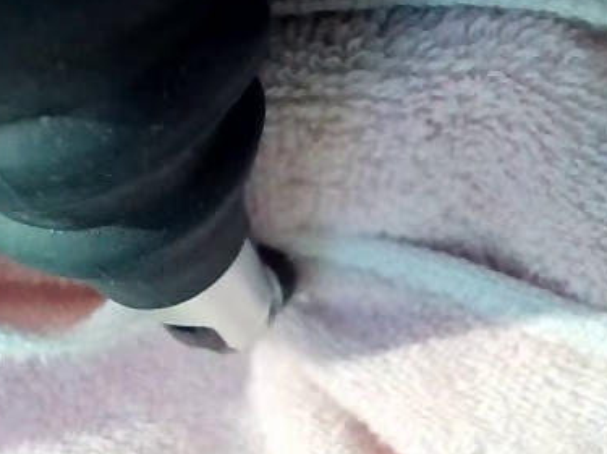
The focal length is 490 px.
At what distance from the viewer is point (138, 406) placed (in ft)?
0.362

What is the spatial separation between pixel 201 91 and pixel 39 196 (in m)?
0.022

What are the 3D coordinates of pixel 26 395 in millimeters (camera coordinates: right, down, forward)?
(-59, 36, 107)

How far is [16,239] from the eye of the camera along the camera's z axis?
0.063 m

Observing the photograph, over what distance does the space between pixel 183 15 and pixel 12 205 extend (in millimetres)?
29

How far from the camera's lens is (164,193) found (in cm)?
6.2

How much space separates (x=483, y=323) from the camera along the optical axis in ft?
0.290

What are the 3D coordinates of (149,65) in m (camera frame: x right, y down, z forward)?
(-0.016, -0.017, 0.051)

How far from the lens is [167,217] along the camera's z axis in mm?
63

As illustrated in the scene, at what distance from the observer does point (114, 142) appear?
0.176 feet

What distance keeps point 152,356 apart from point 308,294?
38 mm

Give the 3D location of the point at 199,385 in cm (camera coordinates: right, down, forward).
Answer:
(-2.3, 3.5, 11.1)

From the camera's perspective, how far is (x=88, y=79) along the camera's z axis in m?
0.048

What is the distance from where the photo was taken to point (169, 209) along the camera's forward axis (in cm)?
6.2

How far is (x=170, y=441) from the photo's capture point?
0.111 m
